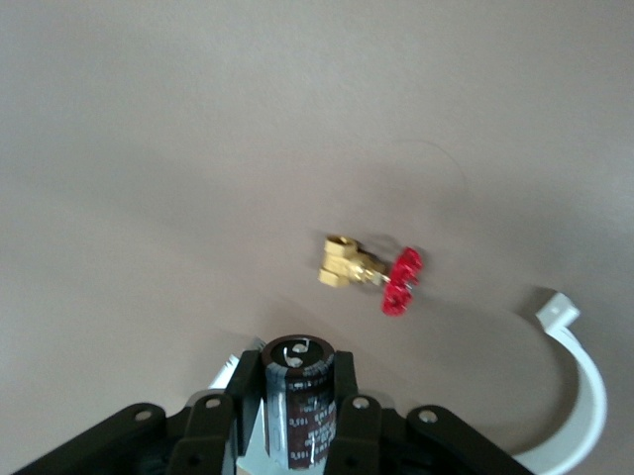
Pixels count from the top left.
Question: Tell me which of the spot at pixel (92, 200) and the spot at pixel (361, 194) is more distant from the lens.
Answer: The spot at pixel (92, 200)

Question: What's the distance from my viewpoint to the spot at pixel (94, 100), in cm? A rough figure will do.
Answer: ~32cm

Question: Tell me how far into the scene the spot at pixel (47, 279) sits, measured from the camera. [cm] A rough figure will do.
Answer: ~38cm

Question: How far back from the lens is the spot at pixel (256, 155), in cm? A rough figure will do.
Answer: ~30cm

